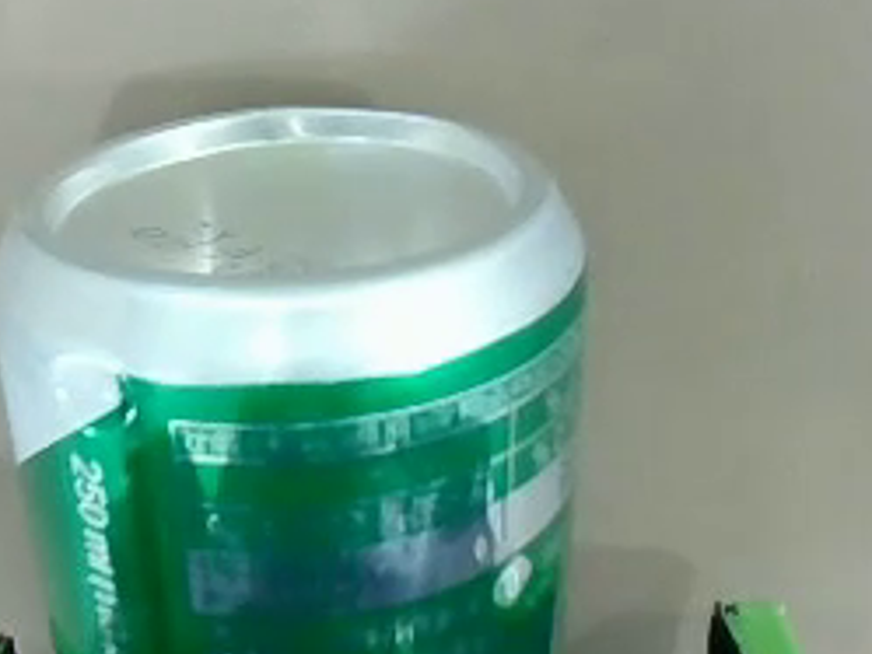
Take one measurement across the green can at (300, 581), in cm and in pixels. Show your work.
True span ≈ 5.0 cm
Opposite edges: (48, 589), (567, 573)
Span in pixels = √((567 − 48)² + (589 − 573)²) = 519 px
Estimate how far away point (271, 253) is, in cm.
10.3
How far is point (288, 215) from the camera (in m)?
0.108
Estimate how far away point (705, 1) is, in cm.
12.9
